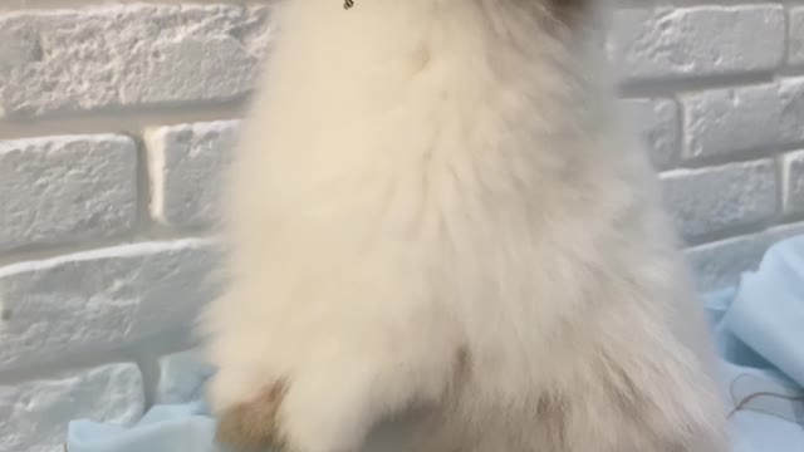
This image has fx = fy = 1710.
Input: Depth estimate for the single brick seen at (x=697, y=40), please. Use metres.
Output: 1.58 m
